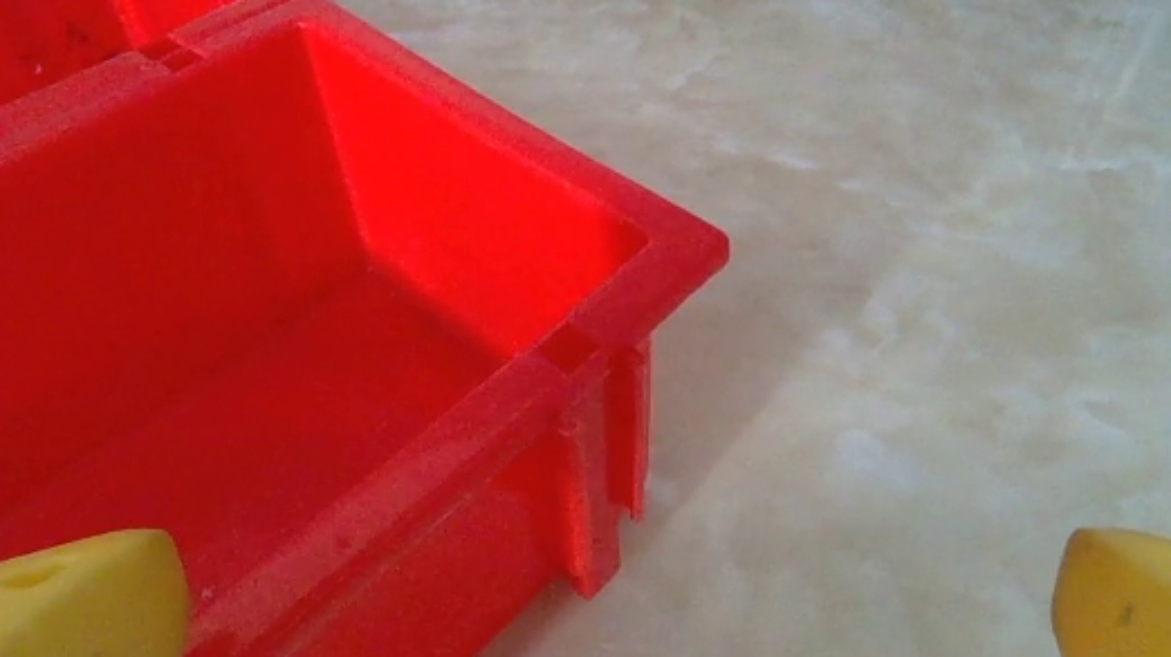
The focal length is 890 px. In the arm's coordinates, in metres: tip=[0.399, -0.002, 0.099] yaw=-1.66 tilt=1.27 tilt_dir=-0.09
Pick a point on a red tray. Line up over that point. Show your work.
Red tray: pixel (256, 294)
Where the gripper would land: below the image
Error right in the image ≈ -0.091 m
Error up in the image ≈ 0.108 m
Image right, in the arm's axes = (cos(yaw), sin(yaw)) = (cos(-1.66), sin(-1.66)) = (-0.089, -0.996)
Image up, in the arm's axes = (-sin(yaw), cos(yaw)) = (0.996, -0.089)
Move = error right * image right + error up * image up = -0.091 * (-0.089, -0.996) + 0.108 * (0.996, -0.089) = (0.116, 0.081) m
Goal = tip + move = (0.399, -0.002) + (0.116, 0.081) = (0.515, 0.079) m
Length of the move = sqrt(0.116^2 + 0.081^2) = 0.141 m
Lined up before the move (within 0.02 m)? 0.141 >= 0.02, so no
